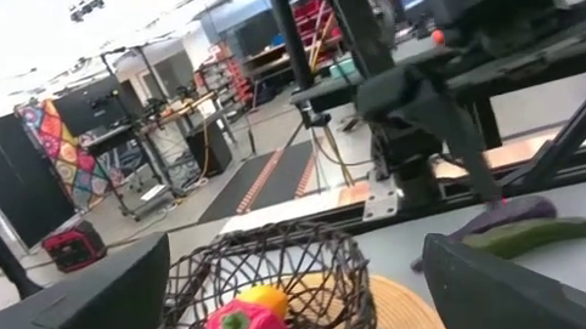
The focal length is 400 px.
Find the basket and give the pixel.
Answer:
(271,299)

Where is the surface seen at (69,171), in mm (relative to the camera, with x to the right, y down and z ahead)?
(-2753, 87, 4639)

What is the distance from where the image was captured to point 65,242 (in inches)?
129.82

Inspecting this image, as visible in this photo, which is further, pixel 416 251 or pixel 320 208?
pixel 320 208

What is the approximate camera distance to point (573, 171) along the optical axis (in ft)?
1.649

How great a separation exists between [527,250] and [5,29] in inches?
214.47

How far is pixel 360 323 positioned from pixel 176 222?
3445mm

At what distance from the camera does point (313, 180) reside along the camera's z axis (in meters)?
3.071

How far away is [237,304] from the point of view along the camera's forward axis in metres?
0.373

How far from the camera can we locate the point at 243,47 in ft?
16.717

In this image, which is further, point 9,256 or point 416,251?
point 9,256

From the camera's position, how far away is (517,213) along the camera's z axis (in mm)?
451

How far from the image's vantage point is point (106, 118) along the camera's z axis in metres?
3.807

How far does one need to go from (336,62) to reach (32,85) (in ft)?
15.871

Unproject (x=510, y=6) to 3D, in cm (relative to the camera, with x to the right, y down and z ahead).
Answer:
(11.2, -8.2, 21.5)

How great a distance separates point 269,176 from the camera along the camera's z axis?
359.7 cm

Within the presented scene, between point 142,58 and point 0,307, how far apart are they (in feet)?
10.546

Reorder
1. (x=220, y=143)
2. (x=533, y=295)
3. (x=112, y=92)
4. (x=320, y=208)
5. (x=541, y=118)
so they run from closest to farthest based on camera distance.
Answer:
(x=533, y=295) → (x=320, y=208) → (x=541, y=118) → (x=112, y=92) → (x=220, y=143)
